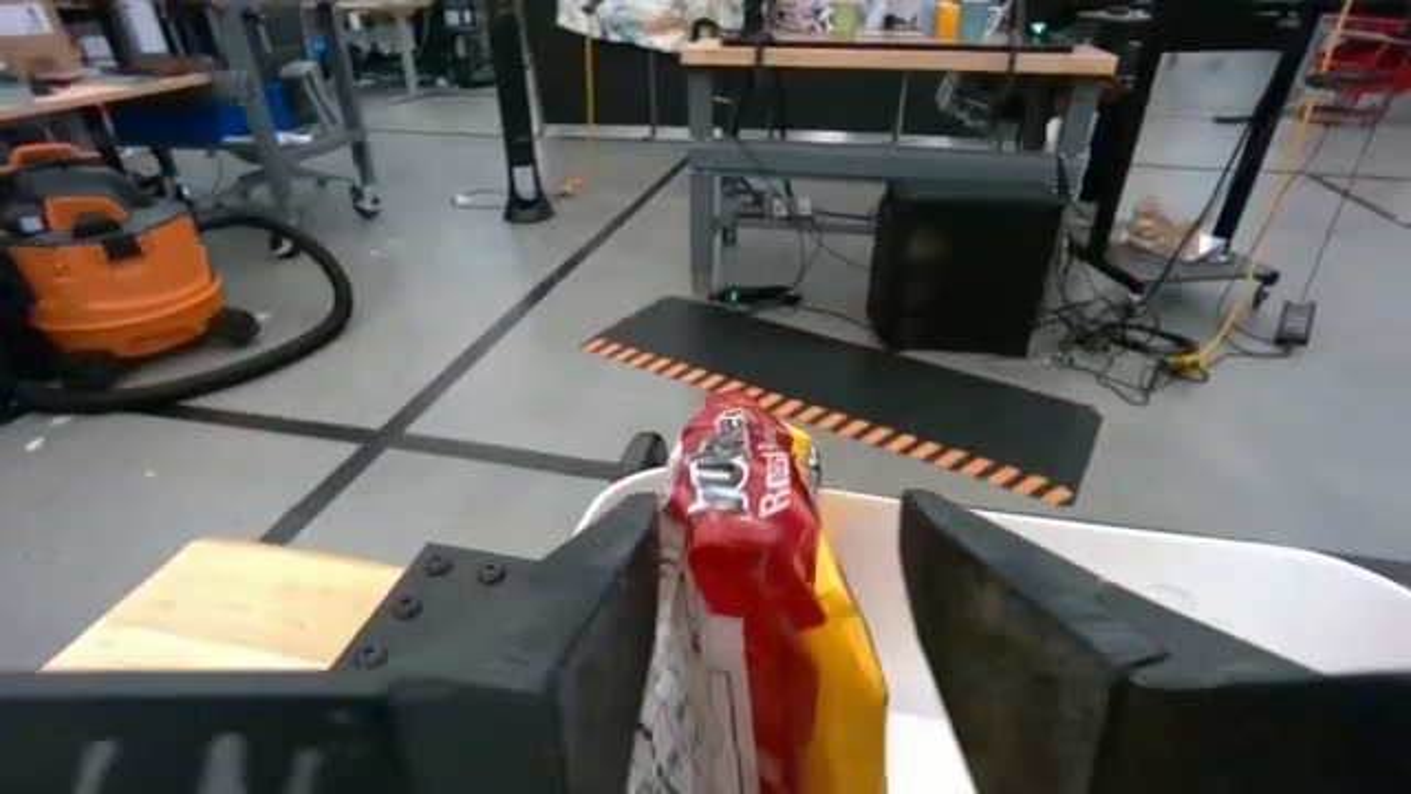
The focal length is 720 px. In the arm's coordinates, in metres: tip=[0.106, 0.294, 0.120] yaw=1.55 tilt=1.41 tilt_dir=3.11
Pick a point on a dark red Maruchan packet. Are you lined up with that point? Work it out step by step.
Dark red Maruchan packet: pixel (741, 506)
Going straight down, the gripper lands at: (777, 528)
Gap right in the picture ≈ -0.006 m
Gap up in the picture ≈ -0.006 m (as if seen from straight overhead; perspective puts the point's pixel above the landing spot)
Picture right, in the arm's axes = (cos(yaw), sin(yaw)) = (cos(1.55), sin(1.55)) = (0.021, 1.000)
Picture up, in the arm's axes = (-sin(yaw), cos(yaw)) = (-1.000, 0.021)
Move = gap right * picture right + gap up * picture up = -0.006 * (0.021, 1.000) + (-0.006) * (-1.000, 0.021) = (0.006, -0.006) m
Target = tip + move = (0.106, 0.294) + (0.006, -0.006) = (0.112, 0.288) m
Distance to move = sqrt(0.006^2 + (-0.006)^2) = 0.008 m
Lined up (within 0.02 m)? 0.008 < 0.02, so yes
